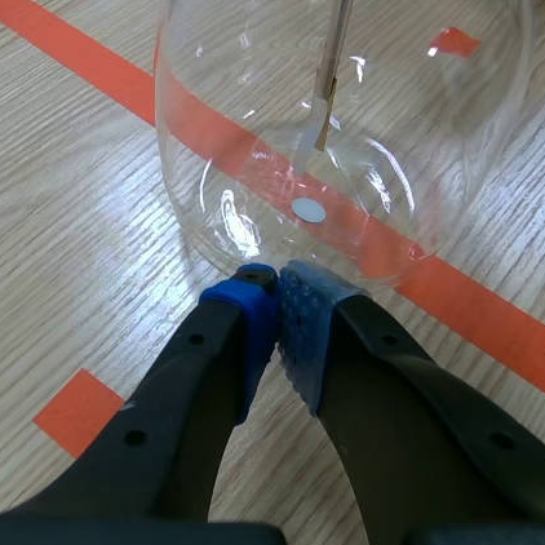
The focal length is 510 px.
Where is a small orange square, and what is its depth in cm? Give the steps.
Pixel: (80, 410)
Endpoints: (54, 439), (103, 384)
Span in the image = √((103 − 54)² + (439 − 384)²) = 74 px
Physical span ≈ 1.9 cm
Depth = focal length × physical span / span in the image = 510 × 1.9 / 74 = 13.1 cm
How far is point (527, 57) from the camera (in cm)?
21.2
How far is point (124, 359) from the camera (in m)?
0.150
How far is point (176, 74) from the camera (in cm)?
21.1
